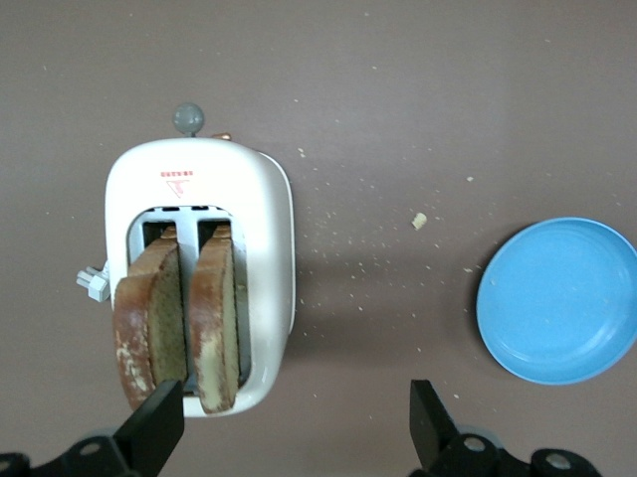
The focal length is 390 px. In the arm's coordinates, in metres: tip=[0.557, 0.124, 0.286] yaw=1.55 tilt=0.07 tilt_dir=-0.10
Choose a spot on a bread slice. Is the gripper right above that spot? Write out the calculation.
Bread slice: at (211, 303)
Spot straight below the gripper: (314, 256)
Offset right in the picture ≈ -0.052 m
Offset up in the picture ≈ 0.019 m (as if seen from straight overhead; perspective puts the point's pixel below the landing spot)
Picture right, in the arm's axes = (cos(yaw), sin(yaw)) = (cos(1.55), sin(1.55)) = (0.021, 1.000)
Picture up, in the arm's axes = (-sin(yaw), cos(yaw)) = (-1.000, 0.021)
Move = offset right × picture right + offset up × picture up = -0.052 × (0.021, 1.000) + 0.019 × (-1.000, 0.021) = (-0.020, -0.052) m
Target = tip + move = (0.557, 0.124) + (-0.020, -0.052) = (0.537, 0.072) m
Distance to move = √((-0.020)² + (-0.052)²) = 0.056 m
Lined up (within 0.02 m)? 0.056 ≥ 0.02, so no
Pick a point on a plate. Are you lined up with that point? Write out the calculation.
Plate: at (558, 288)
Spot straight below the gripper: (314, 256)
Offset right in the picture ≈ 0.291 m
Offset up in the picture ≈ -0.044 m
Picture right, in the arm's axes = (cos(yaw), sin(yaw)) = (cos(1.55), sin(1.55)) = (0.021, 1.000)
Picture up, in the arm's axes = (-sin(yaw), cos(yaw)) = (-1.000, 0.021)
Move = offset right × picture right + offset up × picture up = 0.291 × (0.021, 1.000) + (-0.044) × (-1.000, 0.021) = (0.050, 0.290) m
Target = tip + move = (0.557, 0.124) + (0.050, 0.290) = (0.607, 0.414) m
Distance to move = √(0.050² + 0.290²) = 0.294 m
Lined up (within 0.02 m)? 0.294 ≥ 0.02, so no
